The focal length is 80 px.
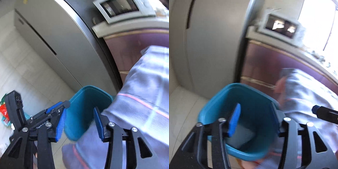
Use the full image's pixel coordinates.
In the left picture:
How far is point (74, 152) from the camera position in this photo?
124 millimetres

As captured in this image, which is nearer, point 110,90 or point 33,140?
point 33,140

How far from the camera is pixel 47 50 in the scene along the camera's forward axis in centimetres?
79.1

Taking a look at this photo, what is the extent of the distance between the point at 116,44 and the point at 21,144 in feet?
1.991

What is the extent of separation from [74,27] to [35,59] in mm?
859

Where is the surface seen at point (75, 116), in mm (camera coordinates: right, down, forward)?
(-43, 161, 379)

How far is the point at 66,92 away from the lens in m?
1.318

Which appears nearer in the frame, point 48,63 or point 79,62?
point 79,62

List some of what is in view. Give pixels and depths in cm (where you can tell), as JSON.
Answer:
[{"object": "sack", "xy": [150, 104]}, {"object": "bin", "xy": [85, 104], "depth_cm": 39.8}]

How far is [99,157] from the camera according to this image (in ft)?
0.319

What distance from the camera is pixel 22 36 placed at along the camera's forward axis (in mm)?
781

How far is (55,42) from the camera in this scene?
638 mm

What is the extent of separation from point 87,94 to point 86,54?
0.347 meters

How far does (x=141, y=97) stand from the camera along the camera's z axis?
13.5 cm

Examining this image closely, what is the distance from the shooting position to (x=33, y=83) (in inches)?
38.22

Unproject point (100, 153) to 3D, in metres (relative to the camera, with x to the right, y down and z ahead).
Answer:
(0.032, 0.124, 0.103)

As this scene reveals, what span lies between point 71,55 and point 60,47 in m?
0.138

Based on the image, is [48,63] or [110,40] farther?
[48,63]
